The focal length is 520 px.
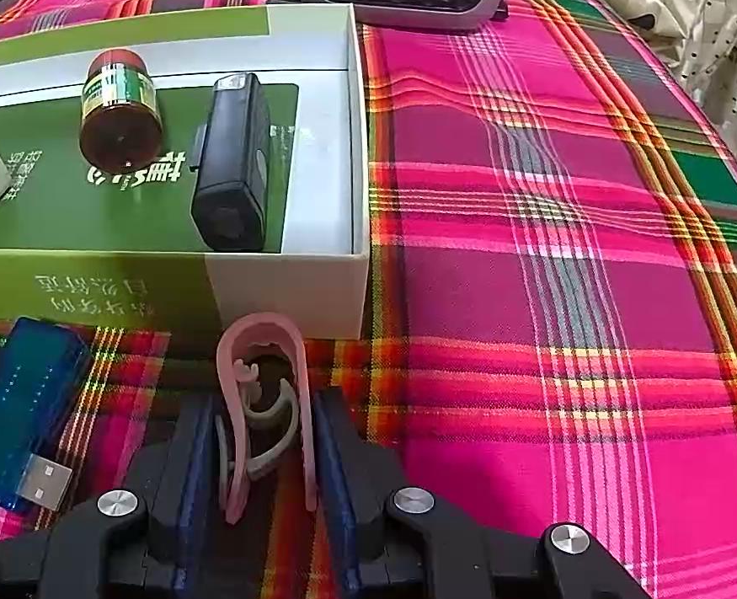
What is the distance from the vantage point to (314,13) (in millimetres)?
199

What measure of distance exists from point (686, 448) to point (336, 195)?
0.14 metres

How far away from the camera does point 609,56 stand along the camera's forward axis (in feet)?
0.89

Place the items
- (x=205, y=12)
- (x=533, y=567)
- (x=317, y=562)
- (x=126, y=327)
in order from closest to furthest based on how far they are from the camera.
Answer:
(x=533, y=567) → (x=317, y=562) → (x=126, y=327) → (x=205, y=12)

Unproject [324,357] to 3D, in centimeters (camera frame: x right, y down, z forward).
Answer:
(-1.2, 1.6, 13.9)

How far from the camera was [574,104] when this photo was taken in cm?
22.7

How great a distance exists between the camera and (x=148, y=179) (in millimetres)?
174

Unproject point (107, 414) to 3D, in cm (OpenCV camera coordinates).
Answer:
(-6.8, 3.2, 12.3)

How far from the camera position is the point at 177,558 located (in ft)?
0.22

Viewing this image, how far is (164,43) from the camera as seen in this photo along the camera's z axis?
203 mm

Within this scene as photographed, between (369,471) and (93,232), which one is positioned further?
(93,232)

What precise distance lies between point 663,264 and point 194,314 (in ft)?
0.53

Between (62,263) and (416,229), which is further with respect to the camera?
(416,229)

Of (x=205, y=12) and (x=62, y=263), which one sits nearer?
(x=62, y=263)

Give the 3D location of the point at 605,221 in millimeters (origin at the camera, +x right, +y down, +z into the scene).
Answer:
(90, -27, 178)

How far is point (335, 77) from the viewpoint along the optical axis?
22.0 centimetres

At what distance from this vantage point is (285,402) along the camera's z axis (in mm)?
121

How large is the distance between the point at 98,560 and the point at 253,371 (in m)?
0.07

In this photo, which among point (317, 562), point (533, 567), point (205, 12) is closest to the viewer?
point (533, 567)

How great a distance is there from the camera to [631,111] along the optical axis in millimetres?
230

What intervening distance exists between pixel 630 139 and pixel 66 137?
0.26 m

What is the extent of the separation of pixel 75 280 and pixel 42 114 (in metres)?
0.14

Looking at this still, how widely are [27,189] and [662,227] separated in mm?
252
